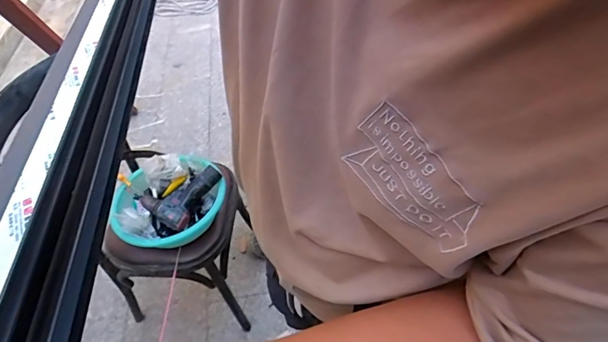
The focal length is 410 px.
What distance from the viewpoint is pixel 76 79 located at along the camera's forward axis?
469mm

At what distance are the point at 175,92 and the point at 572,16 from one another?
91.63 inches

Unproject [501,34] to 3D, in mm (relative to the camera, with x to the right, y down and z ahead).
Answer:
(84, -58, 172)

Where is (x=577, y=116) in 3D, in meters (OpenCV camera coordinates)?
(0.113, -0.023, 0.167)

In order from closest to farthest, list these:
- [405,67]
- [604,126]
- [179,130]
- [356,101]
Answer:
[604,126], [405,67], [356,101], [179,130]

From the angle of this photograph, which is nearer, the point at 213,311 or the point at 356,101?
the point at 356,101

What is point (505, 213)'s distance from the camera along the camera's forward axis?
0.20 metres

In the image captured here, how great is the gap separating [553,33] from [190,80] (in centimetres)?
239.4

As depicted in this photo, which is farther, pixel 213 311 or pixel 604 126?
pixel 213 311

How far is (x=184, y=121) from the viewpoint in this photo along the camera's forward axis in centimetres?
212.1

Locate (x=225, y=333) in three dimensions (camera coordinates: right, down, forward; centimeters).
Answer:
(-26.6, 55.2, 139.1)

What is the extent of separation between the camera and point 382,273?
1.189 feet

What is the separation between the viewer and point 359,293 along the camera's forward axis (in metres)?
0.38

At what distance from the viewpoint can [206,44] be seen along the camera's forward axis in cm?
267.2

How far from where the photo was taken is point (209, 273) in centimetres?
118.5

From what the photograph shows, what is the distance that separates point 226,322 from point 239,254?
0.867 ft

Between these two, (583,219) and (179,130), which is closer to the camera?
(583,219)

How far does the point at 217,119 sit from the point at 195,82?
0.37m

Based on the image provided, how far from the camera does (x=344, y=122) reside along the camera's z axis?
25.5 cm

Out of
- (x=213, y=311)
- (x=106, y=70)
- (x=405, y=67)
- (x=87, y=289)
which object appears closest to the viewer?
(x=405, y=67)

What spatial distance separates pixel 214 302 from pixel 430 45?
4.649ft

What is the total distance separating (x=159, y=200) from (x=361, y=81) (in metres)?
0.97

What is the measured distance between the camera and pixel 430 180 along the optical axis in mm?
224
